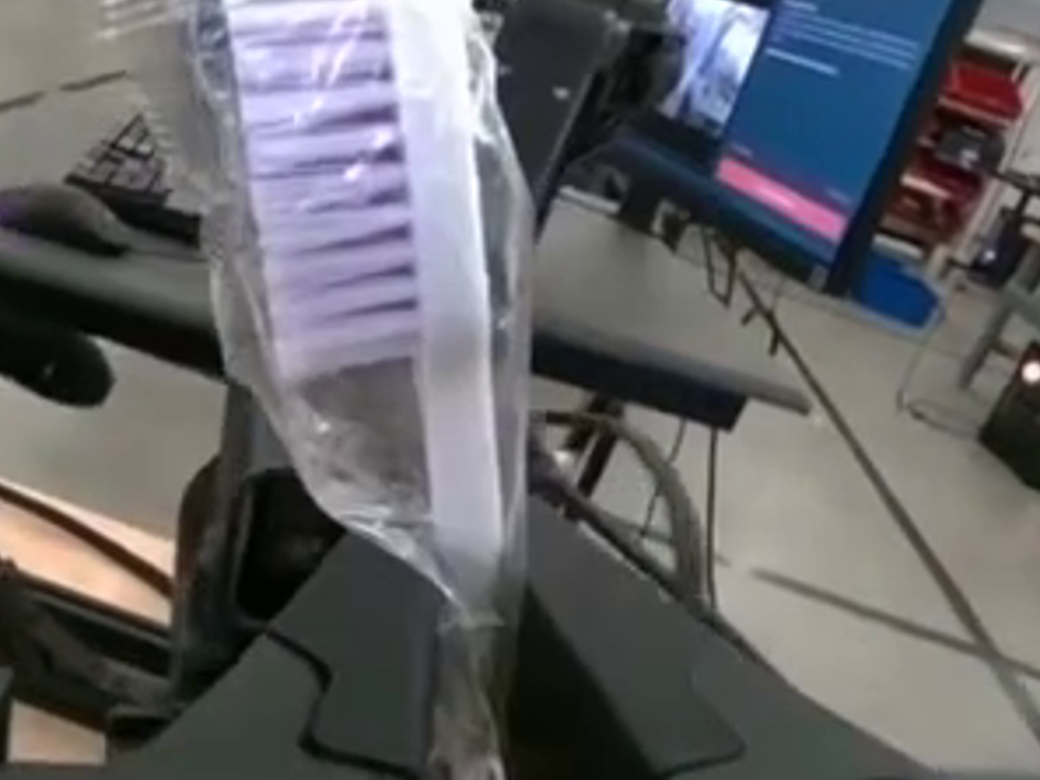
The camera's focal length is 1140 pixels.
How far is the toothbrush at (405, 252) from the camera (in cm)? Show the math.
Actual size ≈ 1.5 cm
Endpoints: (259, 267), (486, 244)
Size in the image = sqrt((486 - 259)^2 + (267 - 244)^2) = 228 px
Distance = focal length * actual size / size in the image = 1140 * 1.5 / 228 = 7.5 cm
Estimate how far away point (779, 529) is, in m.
3.29
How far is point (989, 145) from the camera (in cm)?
498.7
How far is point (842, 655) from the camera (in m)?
2.73
